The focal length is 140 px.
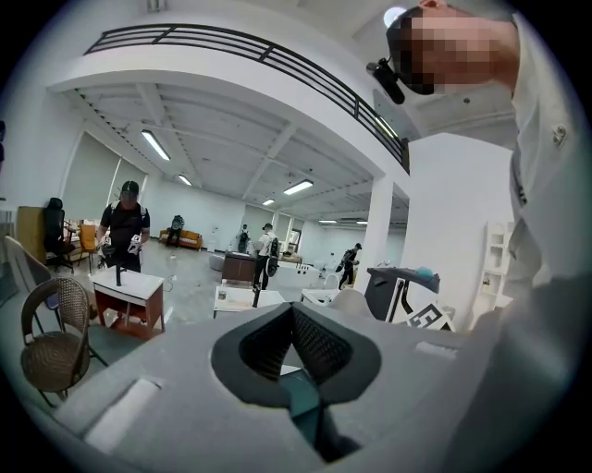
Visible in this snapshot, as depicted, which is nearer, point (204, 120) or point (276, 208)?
point (204, 120)

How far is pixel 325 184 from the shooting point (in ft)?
10.785

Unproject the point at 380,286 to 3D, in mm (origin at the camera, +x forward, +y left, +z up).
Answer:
(1183, -840, -510)

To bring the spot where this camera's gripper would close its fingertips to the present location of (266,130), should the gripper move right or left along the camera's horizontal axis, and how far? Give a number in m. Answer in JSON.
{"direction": "left", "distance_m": 0.419}

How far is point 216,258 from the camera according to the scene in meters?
3.892

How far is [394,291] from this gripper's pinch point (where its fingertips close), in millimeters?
1398

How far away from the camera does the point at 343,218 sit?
15.397ft

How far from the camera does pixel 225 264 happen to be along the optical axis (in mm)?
3144

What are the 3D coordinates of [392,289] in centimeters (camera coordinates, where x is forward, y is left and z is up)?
(108.0, -90.7, -50.9)

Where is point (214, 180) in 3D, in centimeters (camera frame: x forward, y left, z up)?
(432.5, 279.4, 189.3)

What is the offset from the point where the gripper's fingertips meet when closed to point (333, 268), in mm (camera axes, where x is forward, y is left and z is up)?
(4934, -1468, -1221)

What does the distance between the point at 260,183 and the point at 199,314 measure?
3.706 metres

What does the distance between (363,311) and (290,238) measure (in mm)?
4054

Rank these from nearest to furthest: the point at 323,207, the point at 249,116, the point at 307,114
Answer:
the point at 307,114 → the point at 249,116 → the point at 323,207

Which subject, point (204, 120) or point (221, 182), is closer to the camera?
point (204, 120)

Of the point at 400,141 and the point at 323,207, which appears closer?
the point at 400,141

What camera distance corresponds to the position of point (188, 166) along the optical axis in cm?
328.5

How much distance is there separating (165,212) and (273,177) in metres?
4.525

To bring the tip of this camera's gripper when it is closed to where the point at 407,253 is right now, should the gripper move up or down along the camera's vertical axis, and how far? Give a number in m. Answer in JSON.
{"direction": "down", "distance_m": 0.298}

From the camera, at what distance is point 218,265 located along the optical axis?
12.736 feet

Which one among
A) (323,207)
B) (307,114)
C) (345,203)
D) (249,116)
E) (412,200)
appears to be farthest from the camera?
(323,207)

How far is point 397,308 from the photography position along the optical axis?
3.396 ft

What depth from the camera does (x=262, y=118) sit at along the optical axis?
1573mm

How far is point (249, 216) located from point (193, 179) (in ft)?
8.046

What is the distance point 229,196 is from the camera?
514.9cm

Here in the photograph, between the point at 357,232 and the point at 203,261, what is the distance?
5696 mm

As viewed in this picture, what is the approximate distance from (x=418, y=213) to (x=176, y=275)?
5.282 metres
